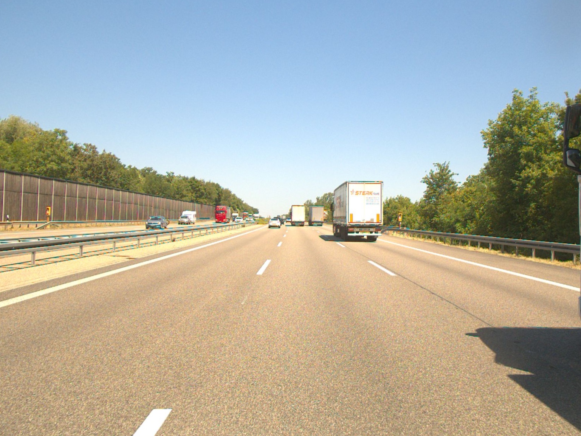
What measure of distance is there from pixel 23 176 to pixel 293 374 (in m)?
63.5

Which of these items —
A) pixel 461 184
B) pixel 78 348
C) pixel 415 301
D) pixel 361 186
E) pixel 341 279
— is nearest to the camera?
pixel 78 348

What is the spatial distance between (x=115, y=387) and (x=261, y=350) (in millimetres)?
1928

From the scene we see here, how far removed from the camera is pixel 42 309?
33.3 feet

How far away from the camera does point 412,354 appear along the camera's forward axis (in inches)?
269

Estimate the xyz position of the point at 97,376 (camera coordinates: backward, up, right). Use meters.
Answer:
(-6.04, -1.46, -1.87)

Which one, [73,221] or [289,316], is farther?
[73,221]

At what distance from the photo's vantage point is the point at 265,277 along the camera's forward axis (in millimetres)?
15643

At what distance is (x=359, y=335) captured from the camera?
800 cm

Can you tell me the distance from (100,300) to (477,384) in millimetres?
7666

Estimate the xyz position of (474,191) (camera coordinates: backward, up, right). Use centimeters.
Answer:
(-5349, 223, 1637)

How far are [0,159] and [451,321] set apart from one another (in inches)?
2423

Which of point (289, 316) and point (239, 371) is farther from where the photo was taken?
point (289, 316)

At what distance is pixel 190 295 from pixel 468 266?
1110cm

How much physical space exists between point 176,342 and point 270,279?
7.60m

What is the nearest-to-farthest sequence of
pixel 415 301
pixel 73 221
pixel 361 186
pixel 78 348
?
pixel 78 348 → pixel 415 301 → pixel 361 186 → pixel 73 221

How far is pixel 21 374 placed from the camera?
6.07 metres

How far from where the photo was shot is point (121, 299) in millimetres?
11314

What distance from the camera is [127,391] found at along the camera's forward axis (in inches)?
213

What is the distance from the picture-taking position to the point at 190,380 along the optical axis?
19.1ft

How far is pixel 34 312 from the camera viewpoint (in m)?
9.75

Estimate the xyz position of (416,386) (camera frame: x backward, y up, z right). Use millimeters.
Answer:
(-5546, -1471, 1156)

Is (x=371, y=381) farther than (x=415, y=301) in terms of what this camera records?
No
